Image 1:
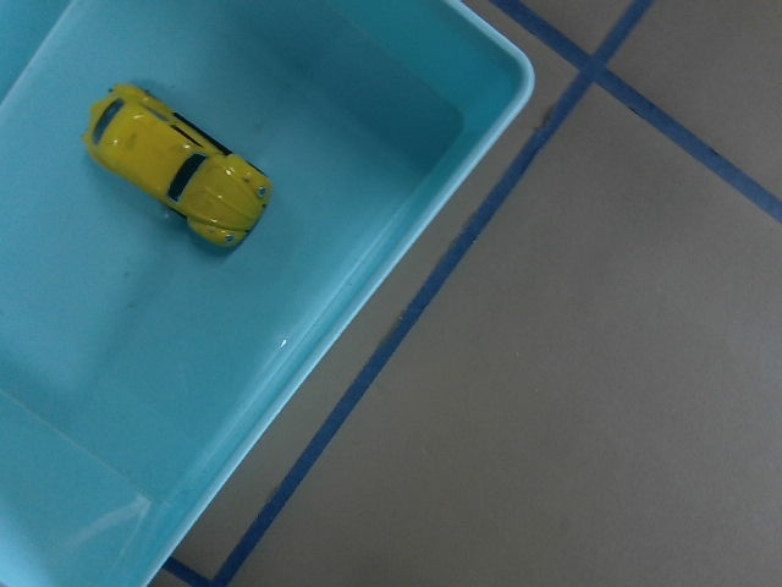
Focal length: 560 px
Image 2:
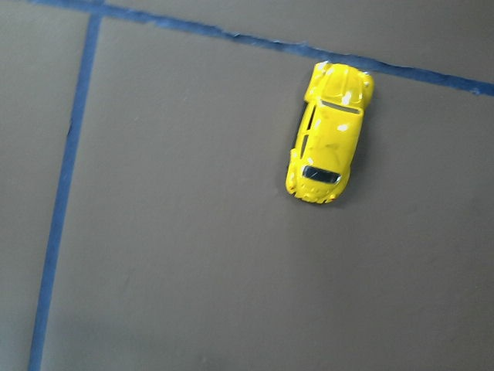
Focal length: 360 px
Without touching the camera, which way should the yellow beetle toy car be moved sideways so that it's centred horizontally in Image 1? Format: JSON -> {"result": "right"}
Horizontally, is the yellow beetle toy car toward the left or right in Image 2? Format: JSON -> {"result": "right"}
